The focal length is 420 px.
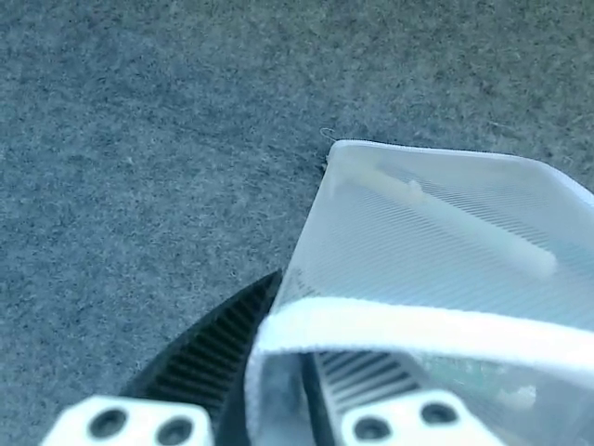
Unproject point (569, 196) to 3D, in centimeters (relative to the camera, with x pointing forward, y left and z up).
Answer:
(25.9, -16.7, 1.6)

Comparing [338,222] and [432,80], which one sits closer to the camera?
[338,222]

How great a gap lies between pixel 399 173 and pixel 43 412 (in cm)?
26.6

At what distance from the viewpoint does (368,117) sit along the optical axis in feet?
0.91

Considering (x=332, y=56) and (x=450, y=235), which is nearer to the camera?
(x=450, y=235)

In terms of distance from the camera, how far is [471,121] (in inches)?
10.80

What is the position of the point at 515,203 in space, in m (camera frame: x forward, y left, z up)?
(0.247, -0.128, 0.012)

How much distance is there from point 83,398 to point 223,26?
258 millimetres

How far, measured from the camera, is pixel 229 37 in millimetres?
287

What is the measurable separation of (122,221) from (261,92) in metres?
0.12

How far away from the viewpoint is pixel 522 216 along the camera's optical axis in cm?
24.2

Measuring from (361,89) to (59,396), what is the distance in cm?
27.4

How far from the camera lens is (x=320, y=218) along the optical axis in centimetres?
25.8

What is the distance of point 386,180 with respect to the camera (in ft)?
0.84

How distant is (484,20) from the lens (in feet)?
0.92

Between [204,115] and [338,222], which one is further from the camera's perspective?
[204,115]

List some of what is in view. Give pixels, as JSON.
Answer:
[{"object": "clear mesh pouch", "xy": [437, 251]}]

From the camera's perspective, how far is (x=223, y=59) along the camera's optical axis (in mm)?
285
